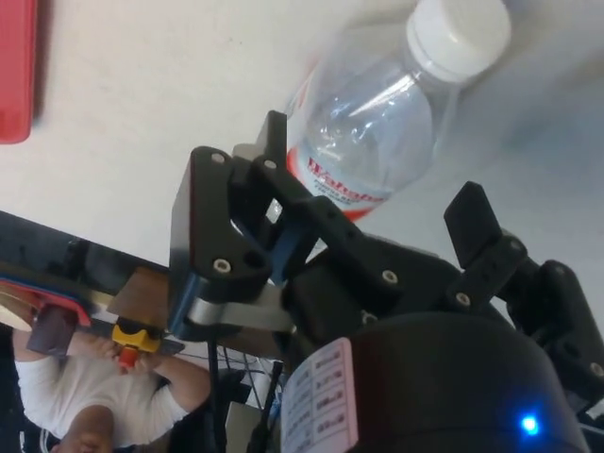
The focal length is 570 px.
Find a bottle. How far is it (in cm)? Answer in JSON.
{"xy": [377, 103], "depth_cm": 22.3}
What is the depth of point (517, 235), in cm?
39.0
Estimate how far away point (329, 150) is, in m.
0.23
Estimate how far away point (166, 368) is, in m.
1.67
